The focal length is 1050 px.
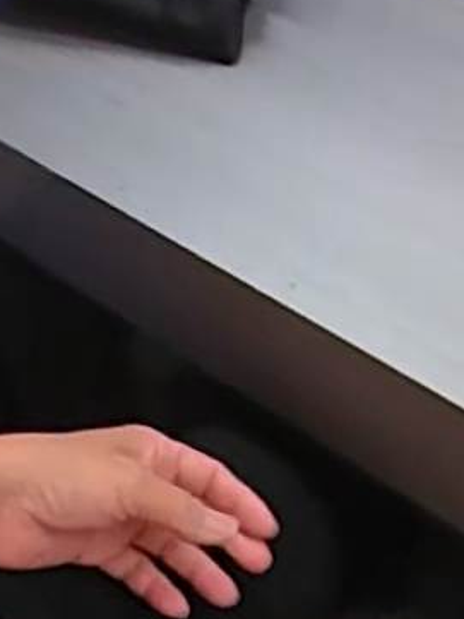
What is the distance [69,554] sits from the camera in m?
0.552

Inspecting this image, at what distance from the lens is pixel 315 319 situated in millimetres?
561

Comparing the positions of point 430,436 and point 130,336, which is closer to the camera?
point 430,436

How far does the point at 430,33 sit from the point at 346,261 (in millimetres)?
209

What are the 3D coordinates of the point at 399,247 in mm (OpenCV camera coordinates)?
(95, -35, 590)

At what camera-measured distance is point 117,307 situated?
707mm

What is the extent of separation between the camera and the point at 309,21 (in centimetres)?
71.6

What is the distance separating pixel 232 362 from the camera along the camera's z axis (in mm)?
645

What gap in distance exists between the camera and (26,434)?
0.523m

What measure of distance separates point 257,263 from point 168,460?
0.386 feet

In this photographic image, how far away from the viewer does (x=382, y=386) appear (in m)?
0.552

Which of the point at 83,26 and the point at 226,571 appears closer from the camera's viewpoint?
the point at 226,571

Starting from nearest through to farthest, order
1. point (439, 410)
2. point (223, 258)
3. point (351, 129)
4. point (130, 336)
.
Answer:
1. point (439, 410)
2. point (223, 258)
3. point (351, 129)
4. point (130, 336)

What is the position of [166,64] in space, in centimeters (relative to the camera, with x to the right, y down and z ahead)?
(-4.4, -16.4, 69.9)

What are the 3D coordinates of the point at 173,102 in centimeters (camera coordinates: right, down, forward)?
(-3.9, -13.6, 68.5)

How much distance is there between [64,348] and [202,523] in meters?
0.325

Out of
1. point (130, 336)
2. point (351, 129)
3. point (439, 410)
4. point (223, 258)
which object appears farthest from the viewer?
point (130, 336)

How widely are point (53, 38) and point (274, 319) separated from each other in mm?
282

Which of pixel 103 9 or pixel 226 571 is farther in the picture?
pixel 103 9

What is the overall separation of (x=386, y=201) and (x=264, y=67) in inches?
5.79

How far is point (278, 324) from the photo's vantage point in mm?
581

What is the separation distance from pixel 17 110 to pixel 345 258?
0.247 meters

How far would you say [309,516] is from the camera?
599 millimetres
